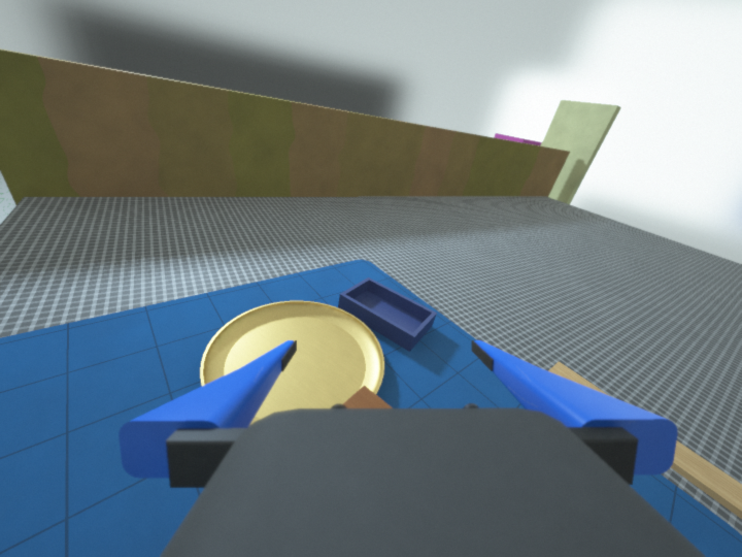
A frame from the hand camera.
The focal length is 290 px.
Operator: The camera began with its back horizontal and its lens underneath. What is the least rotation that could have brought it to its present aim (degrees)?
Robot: 60
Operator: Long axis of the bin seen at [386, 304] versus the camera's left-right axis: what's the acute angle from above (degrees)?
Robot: 35
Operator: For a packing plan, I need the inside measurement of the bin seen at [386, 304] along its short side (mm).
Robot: 48
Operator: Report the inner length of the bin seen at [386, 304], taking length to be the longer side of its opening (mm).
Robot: 88
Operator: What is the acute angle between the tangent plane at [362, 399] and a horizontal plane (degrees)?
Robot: 0
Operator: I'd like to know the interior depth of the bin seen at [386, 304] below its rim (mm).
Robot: 16
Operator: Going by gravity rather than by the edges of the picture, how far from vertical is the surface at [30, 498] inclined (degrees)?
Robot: 90
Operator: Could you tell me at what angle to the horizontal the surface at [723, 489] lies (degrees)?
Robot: 0
